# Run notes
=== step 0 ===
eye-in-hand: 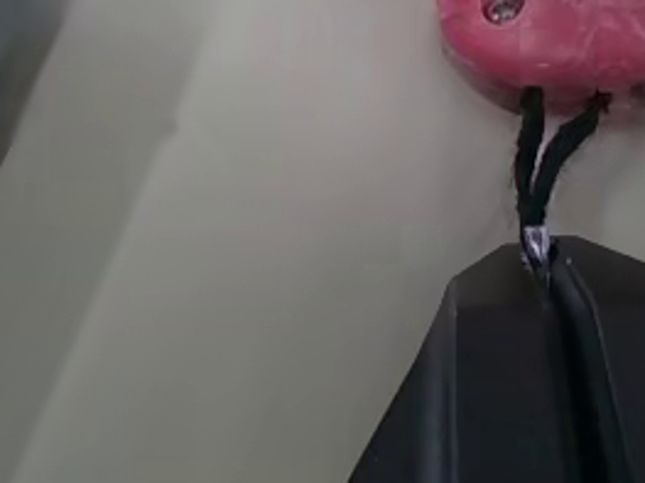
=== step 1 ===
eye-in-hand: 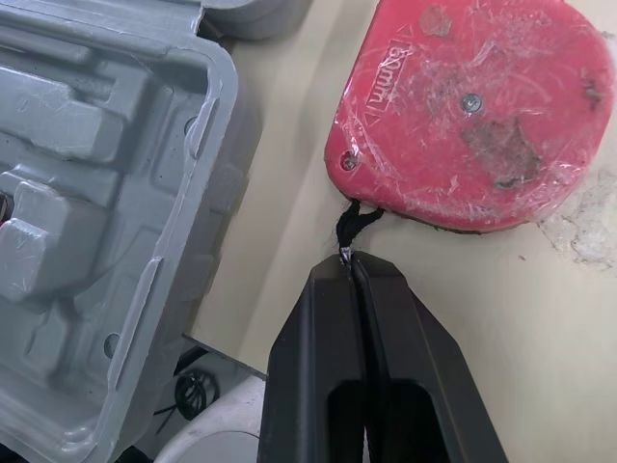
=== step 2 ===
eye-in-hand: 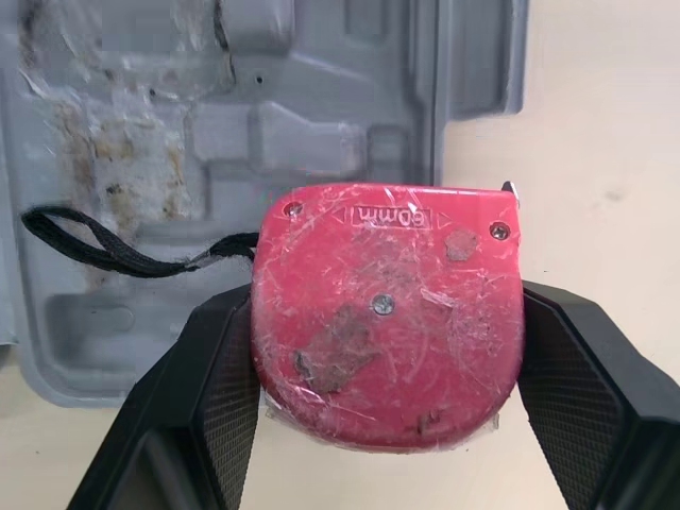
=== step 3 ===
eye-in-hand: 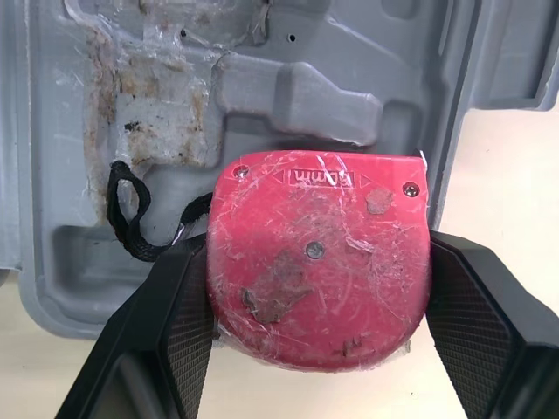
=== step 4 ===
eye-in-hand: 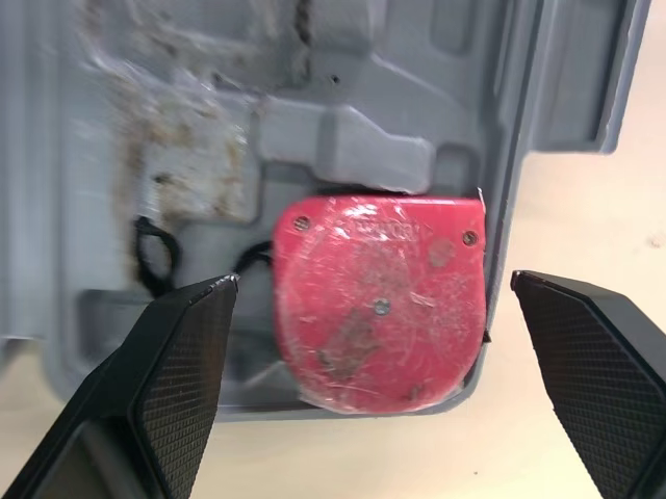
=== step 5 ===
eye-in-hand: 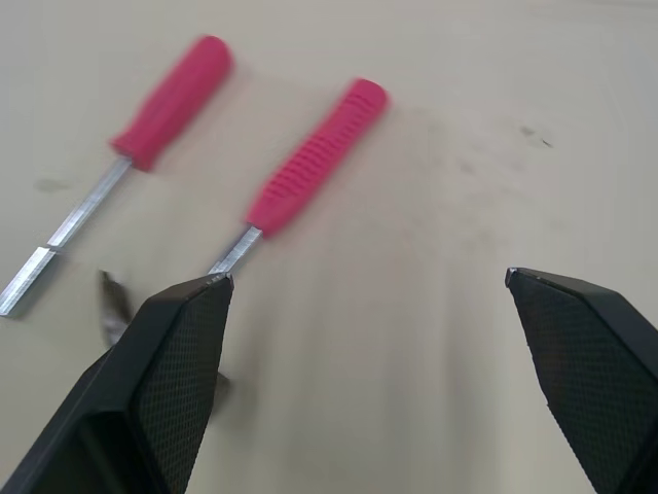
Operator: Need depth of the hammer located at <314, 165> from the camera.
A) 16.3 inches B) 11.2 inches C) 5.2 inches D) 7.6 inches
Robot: D) 7.6 inches
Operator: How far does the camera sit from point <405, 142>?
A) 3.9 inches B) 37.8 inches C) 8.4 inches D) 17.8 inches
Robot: C) 8.4 inches
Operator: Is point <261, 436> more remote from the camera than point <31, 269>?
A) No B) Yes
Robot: A) No
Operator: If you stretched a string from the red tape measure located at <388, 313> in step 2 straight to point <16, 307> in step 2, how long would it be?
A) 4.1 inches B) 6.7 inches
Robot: A) 4.1 inches
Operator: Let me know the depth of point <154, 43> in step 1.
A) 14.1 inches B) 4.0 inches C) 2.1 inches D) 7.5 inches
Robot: B) 4.0 inches
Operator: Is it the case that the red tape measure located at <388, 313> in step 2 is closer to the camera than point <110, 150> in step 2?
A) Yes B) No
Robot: A) Yes
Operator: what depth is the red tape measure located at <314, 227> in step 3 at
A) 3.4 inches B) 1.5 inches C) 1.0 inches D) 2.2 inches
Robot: A) 3.4 inches
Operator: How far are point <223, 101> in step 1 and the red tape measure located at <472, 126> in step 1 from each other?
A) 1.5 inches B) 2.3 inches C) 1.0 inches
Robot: B) 2.3 inches
